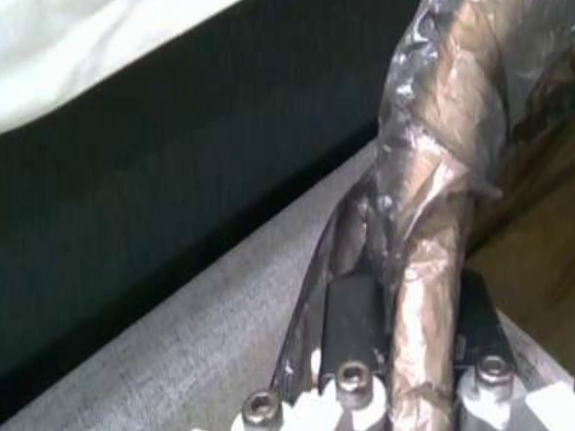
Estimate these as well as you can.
**Estimate the camera's range to the spot at 10,339.**
10.2 inches

**How far does the camera sit from the spot at 210,253?**
12.2 inches

**What is the depth value of the spot at 93,319?**
11.1 inches

**Distance between the spot at 10,116 and the spot at 0,5 please**
1.2 inches

**The spot at 245,40 — depth?**
10.2 inches

